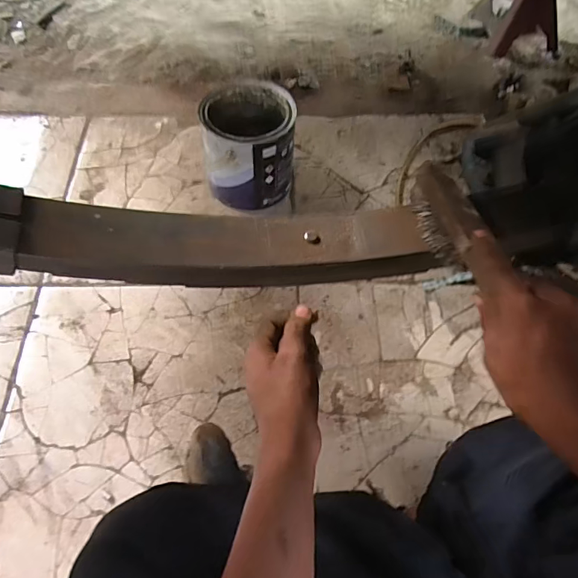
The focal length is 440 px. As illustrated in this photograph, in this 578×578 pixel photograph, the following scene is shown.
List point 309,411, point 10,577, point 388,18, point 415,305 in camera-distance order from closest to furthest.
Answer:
point 309,411 → point 10,577 → point 415,305 → point 388,18

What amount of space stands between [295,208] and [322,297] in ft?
0.574

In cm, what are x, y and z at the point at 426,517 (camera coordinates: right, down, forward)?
(13.8, 22.9, 44.0)

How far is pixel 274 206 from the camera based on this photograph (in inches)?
29.99

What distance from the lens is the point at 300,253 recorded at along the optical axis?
42.6 centimetres

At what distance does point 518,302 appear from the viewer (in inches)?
12.79

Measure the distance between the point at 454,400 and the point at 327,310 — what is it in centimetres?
21.8

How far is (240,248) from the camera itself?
415 mm

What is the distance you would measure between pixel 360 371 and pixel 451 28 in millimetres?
855

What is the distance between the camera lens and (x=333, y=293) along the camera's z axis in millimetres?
684

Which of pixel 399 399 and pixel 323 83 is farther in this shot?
pixel 323 83

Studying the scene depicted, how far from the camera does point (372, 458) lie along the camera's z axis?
0.561 m

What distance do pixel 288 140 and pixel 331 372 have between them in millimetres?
345

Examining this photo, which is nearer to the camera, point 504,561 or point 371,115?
point 504,561

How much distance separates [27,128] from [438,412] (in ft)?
2.770

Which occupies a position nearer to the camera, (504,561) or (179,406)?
(504,561)

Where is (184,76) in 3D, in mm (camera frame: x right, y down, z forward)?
(-213, -433, 896)

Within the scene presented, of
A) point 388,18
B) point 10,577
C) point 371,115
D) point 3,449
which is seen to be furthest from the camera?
point 388,18

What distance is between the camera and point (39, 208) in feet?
1.191

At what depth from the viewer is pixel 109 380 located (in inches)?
23.63

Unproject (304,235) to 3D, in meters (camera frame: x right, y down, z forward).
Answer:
(0.016, -0.053, 0.433)

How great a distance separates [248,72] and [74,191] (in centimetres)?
43.2

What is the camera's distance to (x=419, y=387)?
0.612 m
